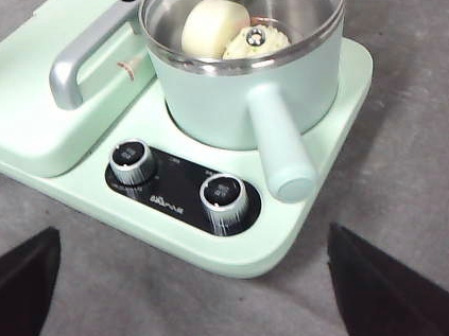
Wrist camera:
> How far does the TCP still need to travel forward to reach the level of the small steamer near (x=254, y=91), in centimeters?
21.4 cm
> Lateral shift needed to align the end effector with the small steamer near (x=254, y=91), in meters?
Right 0.042 m
